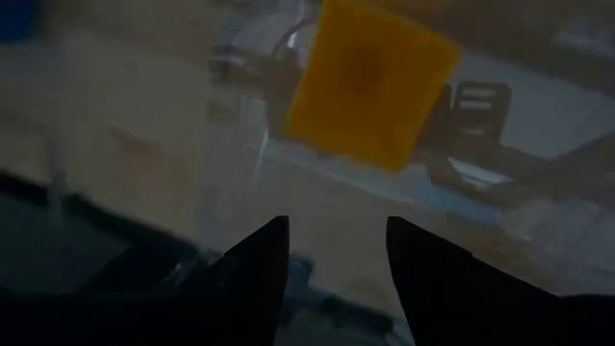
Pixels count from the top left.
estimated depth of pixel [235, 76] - 14 centimetres.
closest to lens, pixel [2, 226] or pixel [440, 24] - Pixel [440, 24].
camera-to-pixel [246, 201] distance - 17 centimetres.
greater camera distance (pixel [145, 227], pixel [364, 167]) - Pixel [145, 227].
